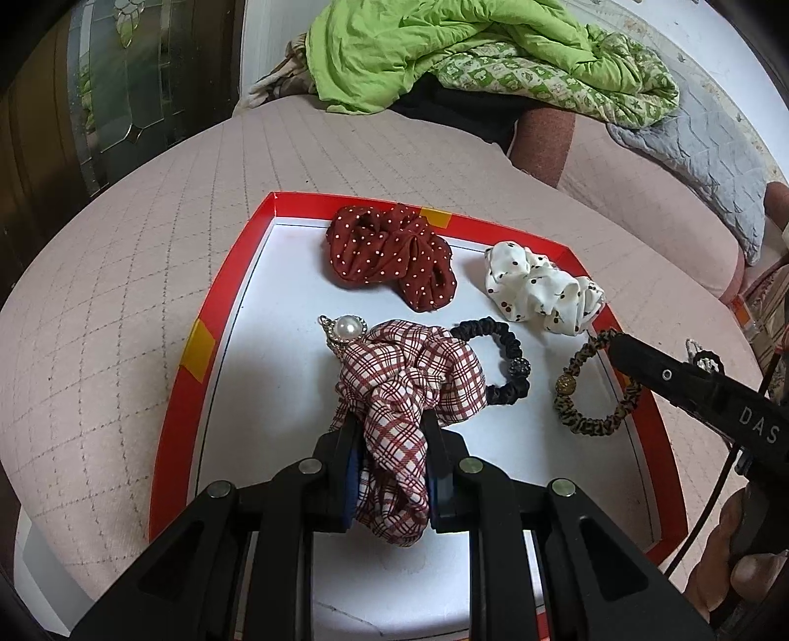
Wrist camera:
- Is the red dotted scrunchie at (390, 257) more than 3cm in width? Yes or no?
- Yes.
- Give me the range from the camera to the red dotted scrunchie at (390, 257).
- Roughly 16.0cm.
- what is distance between the plaid scrunchie at (414, 380) and the red dotted scrunchie at (390, 257)
- Best guess: 7.7cm.
- What distance separates the red-rimmed tray at (170, 409) from the camera?
- 9.1cm.
